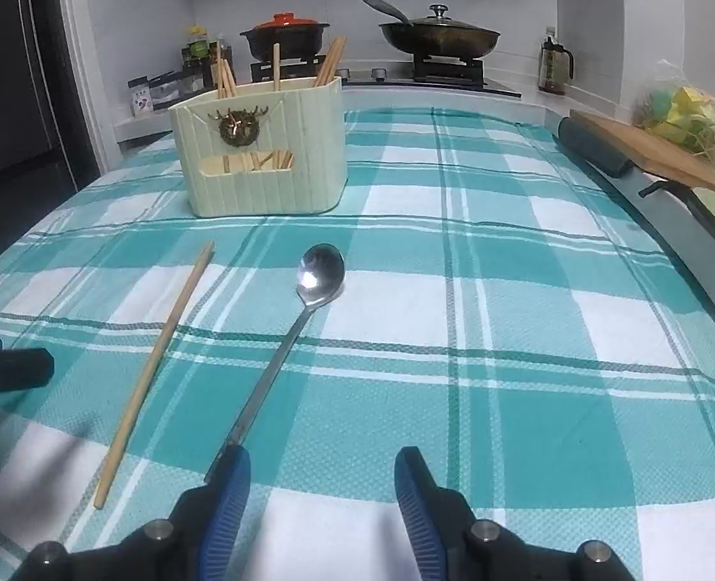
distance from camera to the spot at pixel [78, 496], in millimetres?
138 millimetres
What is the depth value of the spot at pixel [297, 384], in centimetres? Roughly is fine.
20 centimetres
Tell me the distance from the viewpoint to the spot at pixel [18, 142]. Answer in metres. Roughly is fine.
0.78 metres
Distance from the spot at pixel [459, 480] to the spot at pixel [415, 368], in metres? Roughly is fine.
0.07 metres
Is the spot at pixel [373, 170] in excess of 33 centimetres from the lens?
yes
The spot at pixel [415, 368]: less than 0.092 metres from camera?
no
